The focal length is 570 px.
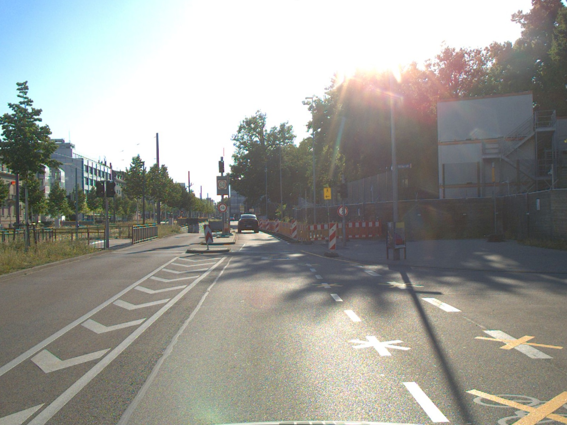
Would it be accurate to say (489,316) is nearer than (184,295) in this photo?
Yes

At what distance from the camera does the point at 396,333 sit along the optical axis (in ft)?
24.3

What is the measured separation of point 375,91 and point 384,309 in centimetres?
5051

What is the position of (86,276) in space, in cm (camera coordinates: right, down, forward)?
(-509, 158, 1494)

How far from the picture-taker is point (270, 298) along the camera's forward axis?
10731 mm

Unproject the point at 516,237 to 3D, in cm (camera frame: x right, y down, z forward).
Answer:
(1145, 115, 2794)

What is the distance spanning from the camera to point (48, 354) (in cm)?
643

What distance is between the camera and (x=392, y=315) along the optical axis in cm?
860

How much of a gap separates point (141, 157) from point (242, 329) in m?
37.3

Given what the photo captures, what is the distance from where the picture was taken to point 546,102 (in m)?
54.7

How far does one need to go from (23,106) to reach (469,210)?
22544 mm

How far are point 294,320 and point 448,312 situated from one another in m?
2.45

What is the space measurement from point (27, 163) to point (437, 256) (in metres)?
15.8

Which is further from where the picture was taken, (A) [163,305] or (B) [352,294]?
(B) [352,294]

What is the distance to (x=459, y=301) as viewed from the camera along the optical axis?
9.87 meters

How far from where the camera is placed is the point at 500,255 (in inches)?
781

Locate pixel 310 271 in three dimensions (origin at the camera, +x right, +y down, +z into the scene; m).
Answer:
(0.77, 1.61, 16.33)

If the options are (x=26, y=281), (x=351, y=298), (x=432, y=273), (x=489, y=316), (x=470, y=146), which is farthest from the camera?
(x=470, y=146)

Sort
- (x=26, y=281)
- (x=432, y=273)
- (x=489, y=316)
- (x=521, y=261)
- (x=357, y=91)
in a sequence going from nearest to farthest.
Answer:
(x=489, y=316), (x=26, y=281), (x=432, y=273), (x=521, y=261), (x=357, y=91)

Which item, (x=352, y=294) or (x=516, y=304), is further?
(x=352, y=294)

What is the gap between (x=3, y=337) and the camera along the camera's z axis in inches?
295

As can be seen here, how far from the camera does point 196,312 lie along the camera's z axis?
30.4 ft

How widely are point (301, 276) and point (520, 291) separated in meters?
5.66
